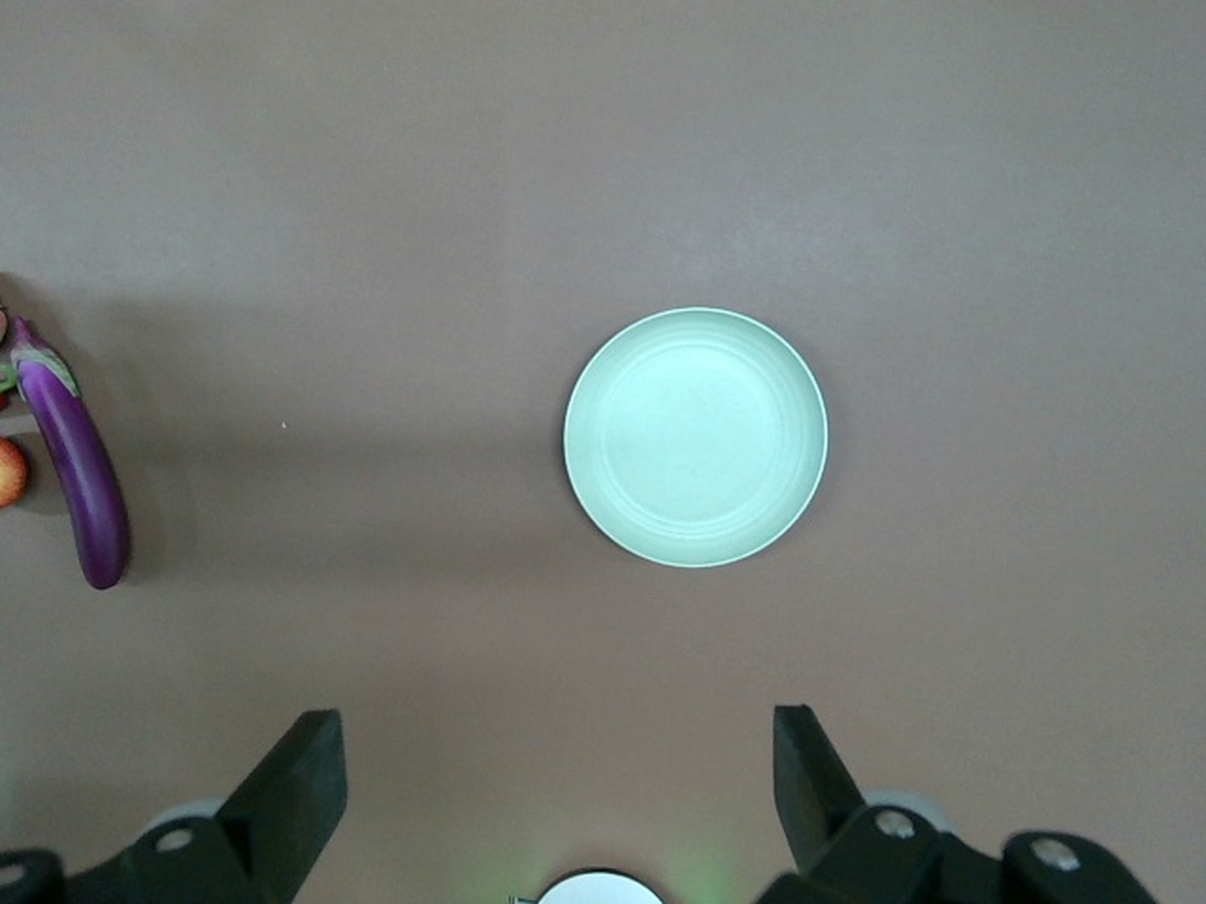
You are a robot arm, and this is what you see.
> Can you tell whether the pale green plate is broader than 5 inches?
Yes
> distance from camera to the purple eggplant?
About 24.9 inches
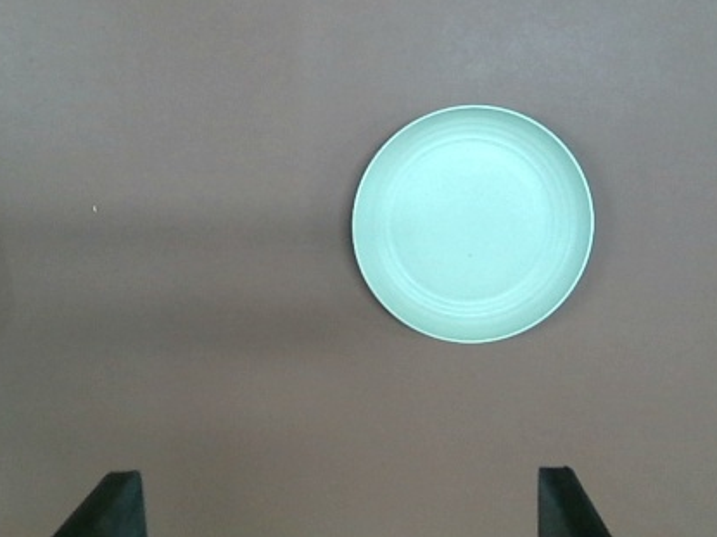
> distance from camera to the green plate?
About 25.0 inches
